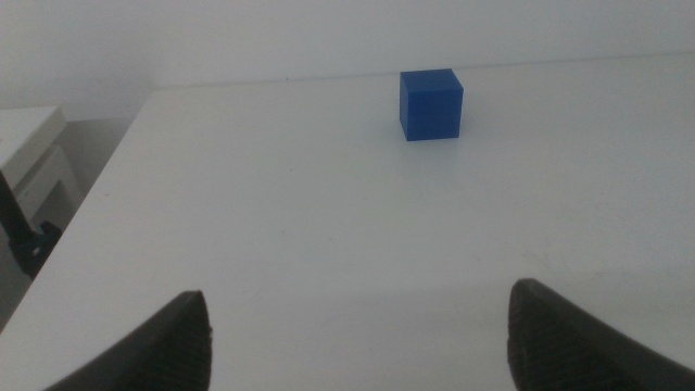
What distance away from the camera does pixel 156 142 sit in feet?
1.641

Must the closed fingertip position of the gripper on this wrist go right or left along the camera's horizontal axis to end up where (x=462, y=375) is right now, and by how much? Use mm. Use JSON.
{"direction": "right", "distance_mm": 57}

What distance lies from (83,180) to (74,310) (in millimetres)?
409

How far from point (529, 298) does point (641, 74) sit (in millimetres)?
583

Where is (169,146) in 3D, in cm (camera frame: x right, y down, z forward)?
(-17.6, -4.9, 49.2)

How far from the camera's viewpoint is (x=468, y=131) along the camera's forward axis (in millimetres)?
485

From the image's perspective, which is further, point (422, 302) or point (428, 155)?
point (428, 155)

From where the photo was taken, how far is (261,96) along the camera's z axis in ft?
1.914

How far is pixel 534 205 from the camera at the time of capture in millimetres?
380

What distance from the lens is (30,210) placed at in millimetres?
530

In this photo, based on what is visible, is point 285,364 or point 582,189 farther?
point 582,189

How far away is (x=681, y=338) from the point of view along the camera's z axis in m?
0.274

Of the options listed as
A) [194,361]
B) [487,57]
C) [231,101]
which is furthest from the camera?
[487,57]

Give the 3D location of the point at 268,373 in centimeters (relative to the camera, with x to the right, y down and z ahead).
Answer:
(-4.3, 9.8, 27.1)

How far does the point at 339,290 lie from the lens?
1.044 feet

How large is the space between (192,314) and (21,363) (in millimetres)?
246

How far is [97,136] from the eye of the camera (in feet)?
2.084

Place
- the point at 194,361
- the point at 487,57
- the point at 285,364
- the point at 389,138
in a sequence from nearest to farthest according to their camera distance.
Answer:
the point at 194,361
the point at 285,364
the point at 389,138
the point at 487,57

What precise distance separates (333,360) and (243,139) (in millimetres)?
281

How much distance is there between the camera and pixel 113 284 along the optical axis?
1.098 ft

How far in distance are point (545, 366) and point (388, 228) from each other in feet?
0.878

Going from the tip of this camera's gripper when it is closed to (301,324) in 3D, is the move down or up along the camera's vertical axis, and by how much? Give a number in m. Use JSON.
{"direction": "down", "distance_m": 0.047}

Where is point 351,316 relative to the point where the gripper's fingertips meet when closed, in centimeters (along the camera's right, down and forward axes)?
(-0.1, 4.3, 18.0)

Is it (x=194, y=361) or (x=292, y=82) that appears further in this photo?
(x=292, y=82)

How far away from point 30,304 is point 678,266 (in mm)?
421

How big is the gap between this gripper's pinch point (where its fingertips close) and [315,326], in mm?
184

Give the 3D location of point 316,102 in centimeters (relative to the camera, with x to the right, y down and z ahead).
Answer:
(-3.4, -10.5, 55.8)
